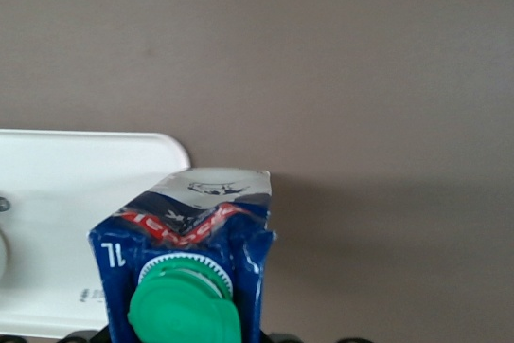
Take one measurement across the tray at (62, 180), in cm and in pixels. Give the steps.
Physical span ≈ 22.2 cm
Edge pixels: (43, 336), (49, 131)
Apparent span = √((49 - 43)² + (336 - 131)²) = 205 px
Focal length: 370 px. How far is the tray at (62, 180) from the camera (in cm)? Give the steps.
Depth = focal length · physical span / apparent span = 370 · 22.2 / 205 = 40.1 cm
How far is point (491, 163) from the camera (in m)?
0.338
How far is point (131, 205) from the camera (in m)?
0.126
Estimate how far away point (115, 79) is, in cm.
35.2
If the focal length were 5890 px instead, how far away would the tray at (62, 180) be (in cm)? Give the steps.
Depth = focal length · physical span / apparent span = 5890 · 22.2 / 205 = 637.8 cm
